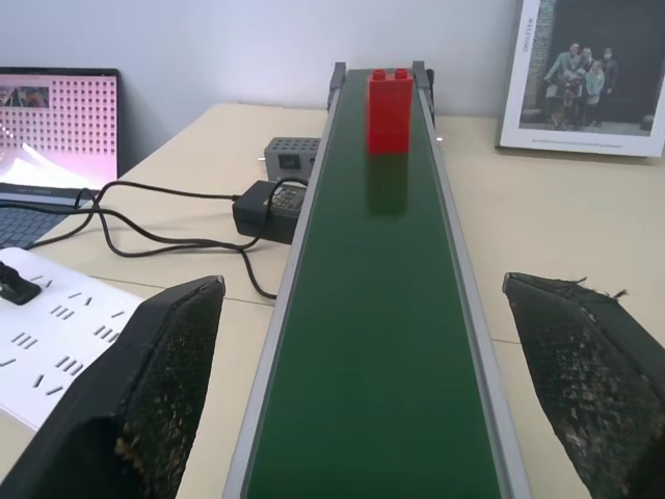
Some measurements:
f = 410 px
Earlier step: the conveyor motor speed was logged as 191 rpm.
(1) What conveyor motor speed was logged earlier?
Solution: The logged conveyor motor speed was 191 rpm.
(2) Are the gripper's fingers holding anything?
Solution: No, there is nothing between the gripper's fingers.
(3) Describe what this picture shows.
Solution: A red block stands at the far end of a green conveyor belt on a light-coloured table, with a laptop, cables and a white power strip to the left, a framed-looking group photo to the right, and two dark gripper fingers in the foreground.
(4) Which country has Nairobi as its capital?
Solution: Kenya
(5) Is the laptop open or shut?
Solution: The laptop is open.
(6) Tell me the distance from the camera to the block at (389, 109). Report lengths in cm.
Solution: 32.0 centimetres
